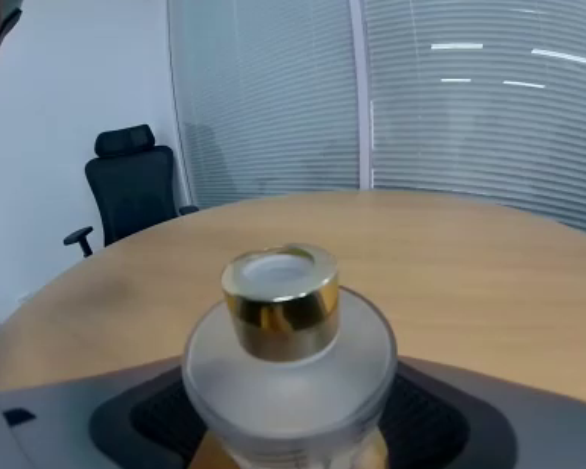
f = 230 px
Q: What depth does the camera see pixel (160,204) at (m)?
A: 1.224 metres
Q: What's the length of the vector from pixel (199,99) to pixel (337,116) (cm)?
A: 76.7 centimetres
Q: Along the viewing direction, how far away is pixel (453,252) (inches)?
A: 10.1 inches
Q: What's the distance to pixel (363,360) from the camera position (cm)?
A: 6.1 centimetres
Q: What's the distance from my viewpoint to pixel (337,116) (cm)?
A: 72.3 centimetres
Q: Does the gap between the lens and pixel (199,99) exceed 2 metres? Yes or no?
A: No
